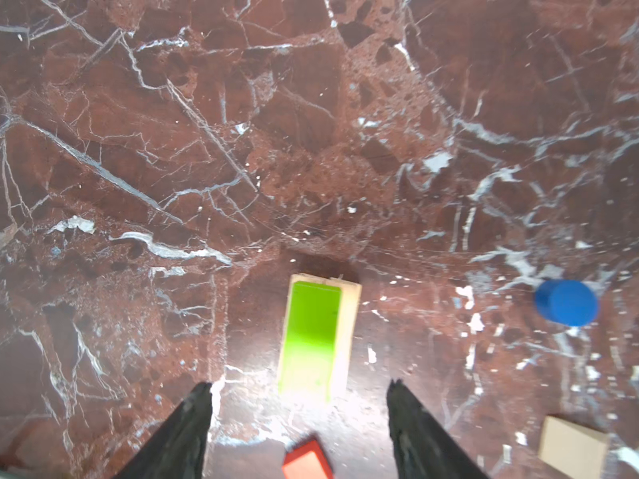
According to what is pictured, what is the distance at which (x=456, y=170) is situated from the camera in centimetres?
23.1

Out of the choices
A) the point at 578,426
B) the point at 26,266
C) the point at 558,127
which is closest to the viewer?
the point at 578,426

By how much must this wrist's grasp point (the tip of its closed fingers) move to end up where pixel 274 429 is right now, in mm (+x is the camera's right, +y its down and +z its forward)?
(-29, 99, 131)

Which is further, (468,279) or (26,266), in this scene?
(26,266)

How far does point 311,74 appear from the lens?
0.246 m

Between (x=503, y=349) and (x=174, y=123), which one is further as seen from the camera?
(x=174, y=123)

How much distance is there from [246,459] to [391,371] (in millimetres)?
142

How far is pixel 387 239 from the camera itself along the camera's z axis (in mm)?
231

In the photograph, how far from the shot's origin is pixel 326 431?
0.728 feet

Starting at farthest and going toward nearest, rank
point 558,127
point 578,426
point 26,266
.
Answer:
point 26,266
point 558,127
point 578,426

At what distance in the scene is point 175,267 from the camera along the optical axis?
0.790ft

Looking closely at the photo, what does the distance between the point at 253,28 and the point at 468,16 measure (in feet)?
0.621

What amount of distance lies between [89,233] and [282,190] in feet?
0.652

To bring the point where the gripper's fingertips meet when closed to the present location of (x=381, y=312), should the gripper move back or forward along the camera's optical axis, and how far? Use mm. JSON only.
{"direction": "forward", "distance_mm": 133}

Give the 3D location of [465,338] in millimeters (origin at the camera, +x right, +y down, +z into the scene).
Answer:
(113, 73, 221)

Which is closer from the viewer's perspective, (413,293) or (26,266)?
(413,293)

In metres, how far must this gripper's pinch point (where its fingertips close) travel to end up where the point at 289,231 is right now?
0.155

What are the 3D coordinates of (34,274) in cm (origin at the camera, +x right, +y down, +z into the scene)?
(-29.1, 3.3, 25.0)

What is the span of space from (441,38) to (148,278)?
0.329 m

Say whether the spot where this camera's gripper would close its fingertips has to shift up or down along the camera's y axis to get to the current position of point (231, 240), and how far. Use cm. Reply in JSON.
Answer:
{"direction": "up", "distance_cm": 5.0}

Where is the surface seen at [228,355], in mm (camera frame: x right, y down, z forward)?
(-81, 96, 231)

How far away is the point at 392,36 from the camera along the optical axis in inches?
9.58

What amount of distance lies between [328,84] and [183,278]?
212mm

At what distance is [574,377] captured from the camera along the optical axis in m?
0.215

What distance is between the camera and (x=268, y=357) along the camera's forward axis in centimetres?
22.9

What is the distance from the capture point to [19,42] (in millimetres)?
272

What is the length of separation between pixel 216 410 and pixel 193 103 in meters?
0.267
